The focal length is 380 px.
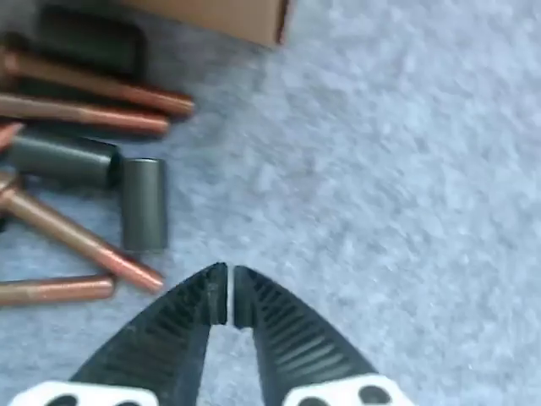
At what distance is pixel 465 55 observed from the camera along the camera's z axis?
15.2 cm

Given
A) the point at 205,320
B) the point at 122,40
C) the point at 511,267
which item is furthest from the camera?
the point at 511,267

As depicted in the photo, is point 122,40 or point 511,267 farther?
point 511,267

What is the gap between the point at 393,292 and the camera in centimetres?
16.1

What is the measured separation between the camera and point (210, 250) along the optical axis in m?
0.160

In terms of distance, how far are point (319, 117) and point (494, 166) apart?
7.5 centimetres

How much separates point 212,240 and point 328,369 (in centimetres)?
8.8

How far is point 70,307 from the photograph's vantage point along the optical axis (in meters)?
0.162

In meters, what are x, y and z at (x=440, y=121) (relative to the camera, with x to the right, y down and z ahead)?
(0.066, -0.033, 0.155)

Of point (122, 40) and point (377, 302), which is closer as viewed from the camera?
point (122, 40)

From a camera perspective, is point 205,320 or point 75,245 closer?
point 205,320

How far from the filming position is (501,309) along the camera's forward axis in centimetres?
16.3

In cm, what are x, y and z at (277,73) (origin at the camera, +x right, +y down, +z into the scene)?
(0.0, -5.2, 15.2)

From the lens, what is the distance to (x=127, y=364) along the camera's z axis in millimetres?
82

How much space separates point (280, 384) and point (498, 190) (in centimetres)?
12.6

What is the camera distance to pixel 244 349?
163mm

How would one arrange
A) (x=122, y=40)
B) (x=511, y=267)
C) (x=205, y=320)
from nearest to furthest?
(x=205, y=320) → (x=122, y=40) → (x=511, y=267)

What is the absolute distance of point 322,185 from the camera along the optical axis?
0.514ft

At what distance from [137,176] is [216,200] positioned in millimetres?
33

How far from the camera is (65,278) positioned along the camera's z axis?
0.496 feet

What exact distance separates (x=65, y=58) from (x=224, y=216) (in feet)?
0.271

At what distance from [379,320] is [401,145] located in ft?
0.243

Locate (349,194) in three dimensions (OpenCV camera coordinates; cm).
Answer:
(3.0, -0.3, 15.7)
